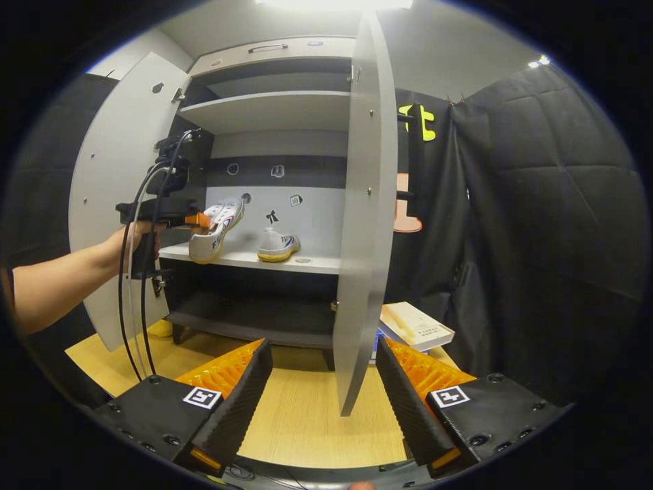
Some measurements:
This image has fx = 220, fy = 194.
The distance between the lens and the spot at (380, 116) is 0.159 m.
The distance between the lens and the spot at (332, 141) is 0.652 m.
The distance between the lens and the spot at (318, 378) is 0.441 m.
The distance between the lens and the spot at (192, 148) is 0.522 m.
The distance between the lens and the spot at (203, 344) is 0.499 m.
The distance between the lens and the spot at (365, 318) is 0.187 m.
